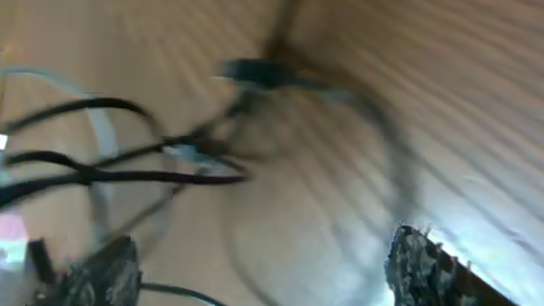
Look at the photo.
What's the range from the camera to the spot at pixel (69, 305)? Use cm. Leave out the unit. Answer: 6.5
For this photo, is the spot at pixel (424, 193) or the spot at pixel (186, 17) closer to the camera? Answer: spot at pixel (424, 193)
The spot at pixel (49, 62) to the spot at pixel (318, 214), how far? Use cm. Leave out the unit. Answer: 50.2
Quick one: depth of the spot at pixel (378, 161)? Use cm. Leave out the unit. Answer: 19.3
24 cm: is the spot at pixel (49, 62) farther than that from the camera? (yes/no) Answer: Yes.
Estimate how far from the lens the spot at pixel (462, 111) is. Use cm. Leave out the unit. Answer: 16.4
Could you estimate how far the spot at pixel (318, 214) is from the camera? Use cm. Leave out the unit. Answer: 22.2
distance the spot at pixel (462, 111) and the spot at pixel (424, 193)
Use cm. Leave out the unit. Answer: 3.6
